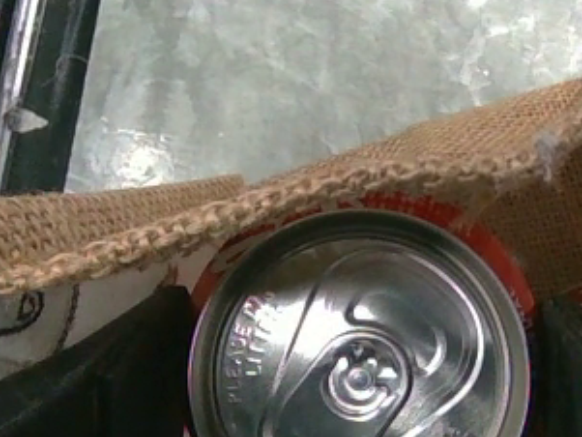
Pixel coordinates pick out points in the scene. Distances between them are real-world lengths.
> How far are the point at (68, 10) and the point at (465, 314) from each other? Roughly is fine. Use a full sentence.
Between the point at (68, 10) and the point at (465, 314), the distance is 190 millimetres.
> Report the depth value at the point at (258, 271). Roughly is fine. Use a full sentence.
The point at (258, 271) is at a depth of 123 millimetres.
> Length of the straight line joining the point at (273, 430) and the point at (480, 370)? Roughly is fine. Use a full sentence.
The point at (480, 370) lies at a distance from the point at (273, 430) of about 34 millimetres.
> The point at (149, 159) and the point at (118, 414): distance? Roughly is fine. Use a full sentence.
The point at (118, 414) lies at a distance from the point at (149, 159) of about 153 millimetres.
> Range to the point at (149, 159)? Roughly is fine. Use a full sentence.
The estimated depth of the point at (149, 159) from the camera is 246 millimetres.
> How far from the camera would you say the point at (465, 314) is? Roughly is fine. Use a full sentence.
From where the picture was taken, the point at (465, 314) is about 119 millimetres away.
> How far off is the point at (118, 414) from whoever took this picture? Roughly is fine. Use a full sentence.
Along the camera's viewing axis, the point at (118, 414) is 101 millimetres out.
